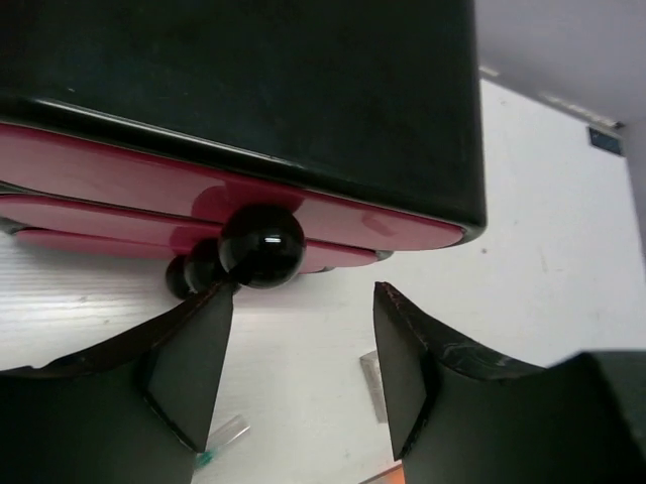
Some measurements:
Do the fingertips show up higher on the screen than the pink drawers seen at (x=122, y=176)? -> no
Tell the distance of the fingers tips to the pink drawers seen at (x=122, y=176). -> 0.072 m
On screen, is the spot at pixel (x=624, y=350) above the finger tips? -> no
